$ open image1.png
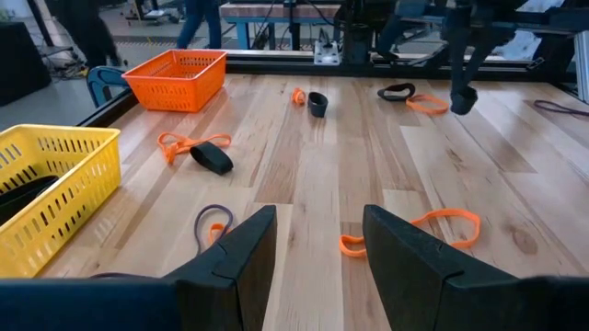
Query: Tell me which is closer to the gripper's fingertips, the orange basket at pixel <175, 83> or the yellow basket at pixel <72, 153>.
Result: The yellow basket
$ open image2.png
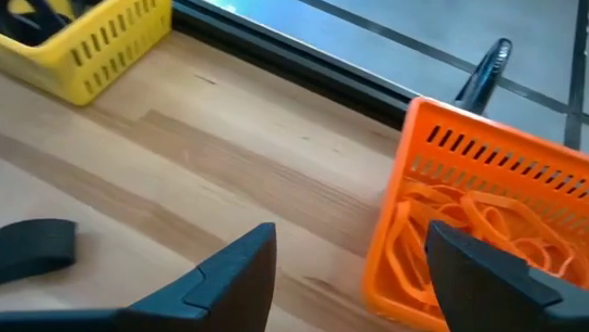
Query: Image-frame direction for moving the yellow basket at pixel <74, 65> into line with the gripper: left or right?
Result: Right
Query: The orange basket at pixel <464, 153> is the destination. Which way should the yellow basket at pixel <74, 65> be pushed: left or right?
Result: Right
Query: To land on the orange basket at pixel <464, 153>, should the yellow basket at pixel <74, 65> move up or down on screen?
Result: Down
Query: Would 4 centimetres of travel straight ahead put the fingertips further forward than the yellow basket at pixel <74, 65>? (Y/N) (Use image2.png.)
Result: N
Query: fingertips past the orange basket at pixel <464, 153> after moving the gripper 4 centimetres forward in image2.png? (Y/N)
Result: N
